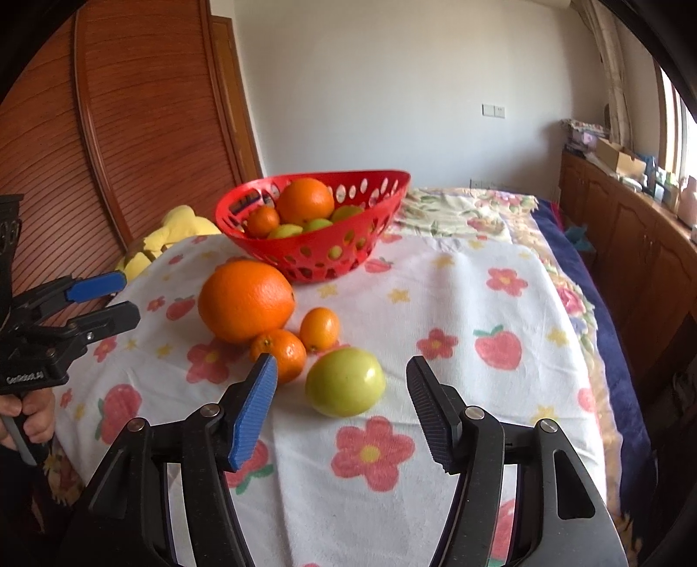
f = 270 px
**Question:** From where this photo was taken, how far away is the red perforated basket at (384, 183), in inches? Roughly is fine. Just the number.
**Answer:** 14

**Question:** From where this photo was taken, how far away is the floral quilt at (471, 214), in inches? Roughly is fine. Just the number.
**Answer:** 39

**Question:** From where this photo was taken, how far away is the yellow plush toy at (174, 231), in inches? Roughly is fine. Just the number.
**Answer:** 26

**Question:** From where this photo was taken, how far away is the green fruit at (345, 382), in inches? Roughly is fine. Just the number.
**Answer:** 6

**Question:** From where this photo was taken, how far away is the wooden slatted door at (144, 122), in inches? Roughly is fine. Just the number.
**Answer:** 25

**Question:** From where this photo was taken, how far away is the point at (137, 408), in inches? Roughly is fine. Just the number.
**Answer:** 8

